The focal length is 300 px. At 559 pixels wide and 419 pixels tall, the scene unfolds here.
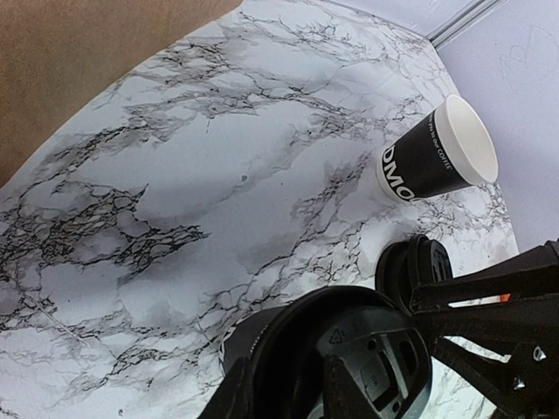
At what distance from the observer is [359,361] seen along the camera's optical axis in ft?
0.329

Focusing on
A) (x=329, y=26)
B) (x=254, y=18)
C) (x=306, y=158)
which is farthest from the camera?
(x=329, y=26)

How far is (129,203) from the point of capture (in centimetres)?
19.0

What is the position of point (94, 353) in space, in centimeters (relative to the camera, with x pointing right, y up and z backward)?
(-12.5, -9.0, -15.2)

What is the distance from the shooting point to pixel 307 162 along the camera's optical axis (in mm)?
268

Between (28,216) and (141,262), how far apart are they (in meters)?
0.092

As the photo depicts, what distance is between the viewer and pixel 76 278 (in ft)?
0.524

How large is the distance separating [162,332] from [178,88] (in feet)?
0.644

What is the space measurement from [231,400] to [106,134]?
0.681ft

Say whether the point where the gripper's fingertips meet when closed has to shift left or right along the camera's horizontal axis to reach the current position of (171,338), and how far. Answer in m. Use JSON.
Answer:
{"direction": "left", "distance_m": 0.078}

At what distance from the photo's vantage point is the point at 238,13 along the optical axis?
28.7cm

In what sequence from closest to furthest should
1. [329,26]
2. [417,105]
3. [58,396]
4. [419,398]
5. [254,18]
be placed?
[419,398], [58,396], [254,18], [329,26], [417,105]

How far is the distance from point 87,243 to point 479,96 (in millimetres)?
729

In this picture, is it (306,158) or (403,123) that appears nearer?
(306,158)

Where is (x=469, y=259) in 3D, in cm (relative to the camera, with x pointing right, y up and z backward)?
(25.9, -6.2, -35.6)

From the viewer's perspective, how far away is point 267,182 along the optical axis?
0.244 m

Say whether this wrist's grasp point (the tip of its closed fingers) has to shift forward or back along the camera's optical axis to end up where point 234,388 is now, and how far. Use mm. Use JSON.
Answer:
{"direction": "back", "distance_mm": 21}

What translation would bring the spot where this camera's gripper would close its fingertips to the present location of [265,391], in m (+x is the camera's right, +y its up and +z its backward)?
(-0.008, -0.006, 0.005)

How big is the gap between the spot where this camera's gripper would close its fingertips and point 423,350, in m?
0.065

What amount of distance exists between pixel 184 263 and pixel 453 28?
72.8 centimetres

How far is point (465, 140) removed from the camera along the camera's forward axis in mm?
214

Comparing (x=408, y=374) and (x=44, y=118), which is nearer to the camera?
(x=408, y=374)

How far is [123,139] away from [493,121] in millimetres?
673

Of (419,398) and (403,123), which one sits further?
(403,123)

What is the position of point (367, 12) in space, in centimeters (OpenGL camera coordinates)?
(15.0, 36.7, -43.5)

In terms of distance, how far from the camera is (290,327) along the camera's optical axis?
10.1 cm

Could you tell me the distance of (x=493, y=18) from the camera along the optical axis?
43.5 centimetres
